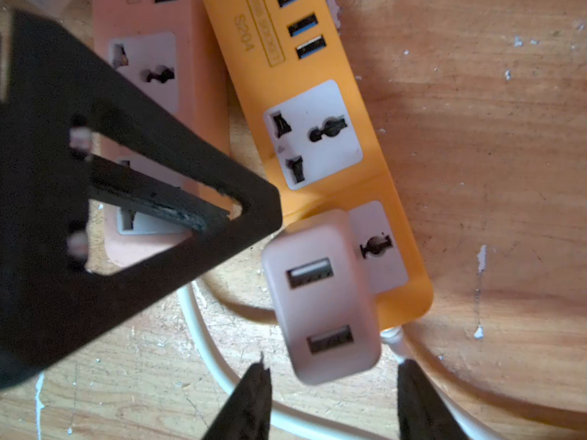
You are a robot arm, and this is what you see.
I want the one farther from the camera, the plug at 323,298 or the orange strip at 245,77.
the orange strip
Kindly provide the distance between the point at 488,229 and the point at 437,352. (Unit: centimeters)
6.1cm
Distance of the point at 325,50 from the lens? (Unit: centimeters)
12.8cm
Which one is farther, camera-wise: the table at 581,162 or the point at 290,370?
the point at 290,370
